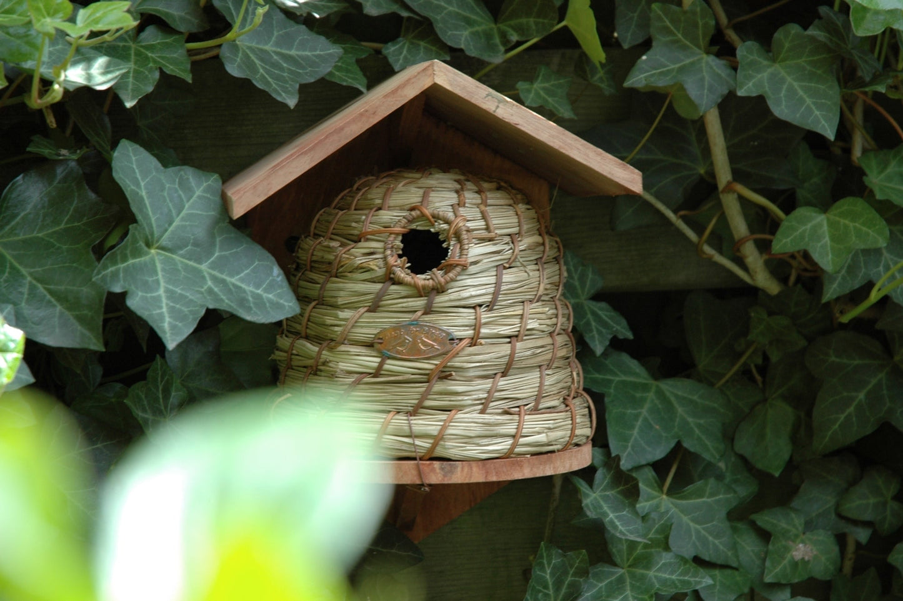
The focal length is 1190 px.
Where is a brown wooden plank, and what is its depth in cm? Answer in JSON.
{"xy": [480, 467], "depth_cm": 54.7}
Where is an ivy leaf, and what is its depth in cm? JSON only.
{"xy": [187, 252], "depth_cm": 54.8}
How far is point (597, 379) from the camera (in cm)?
68.5
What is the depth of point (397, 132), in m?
0.625
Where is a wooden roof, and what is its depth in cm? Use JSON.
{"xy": [454, 111], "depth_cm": 59.8}
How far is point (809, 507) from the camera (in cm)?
72.1
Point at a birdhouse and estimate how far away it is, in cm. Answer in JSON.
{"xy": [432, 274], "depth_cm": 55.6}
